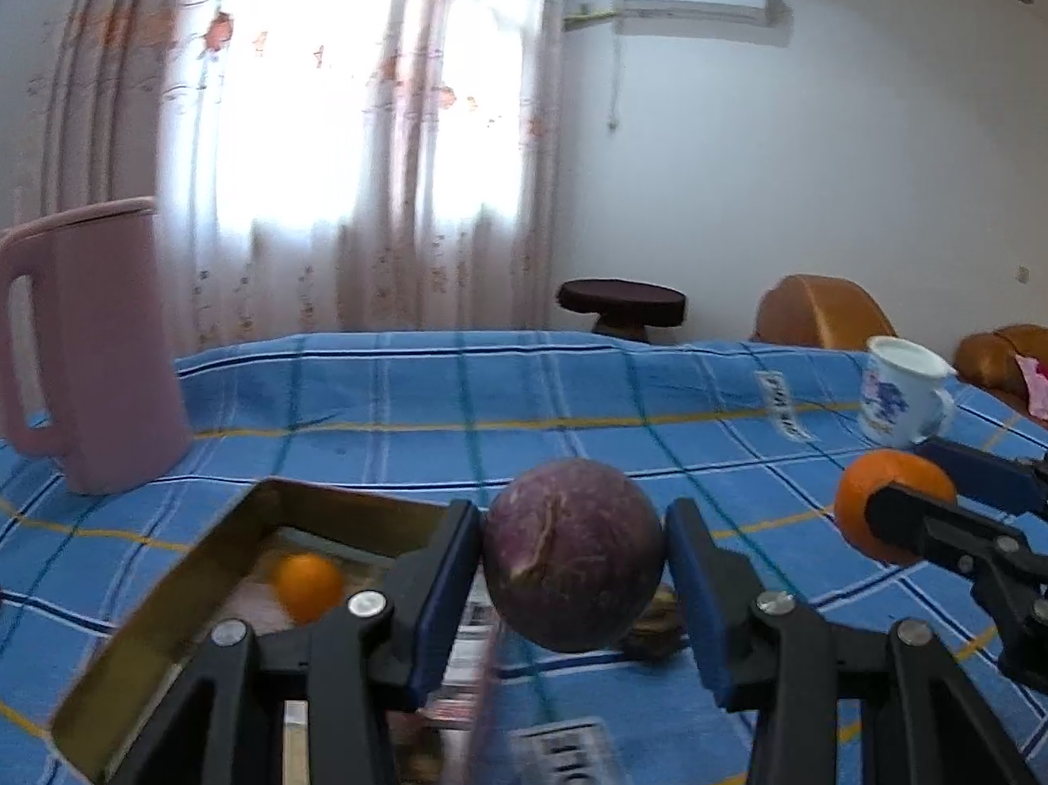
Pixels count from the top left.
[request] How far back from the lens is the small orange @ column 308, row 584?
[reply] ~18.4 cm
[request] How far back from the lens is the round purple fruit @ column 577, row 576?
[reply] ~9.5 cm
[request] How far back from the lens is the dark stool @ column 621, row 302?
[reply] ~208.2 cm
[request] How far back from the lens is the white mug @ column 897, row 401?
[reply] ~41.0 cm
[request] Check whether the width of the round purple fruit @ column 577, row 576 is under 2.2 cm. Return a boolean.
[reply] false
